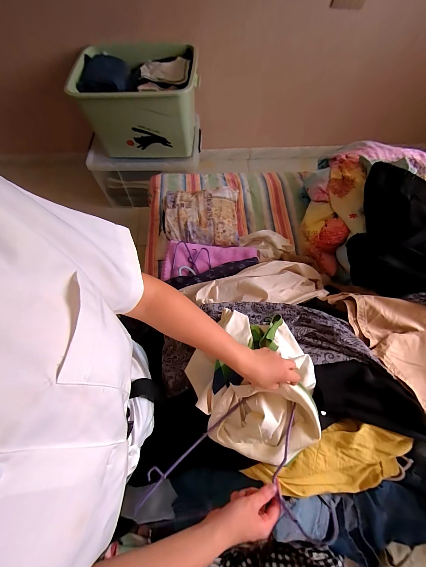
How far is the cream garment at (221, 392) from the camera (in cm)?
53.7
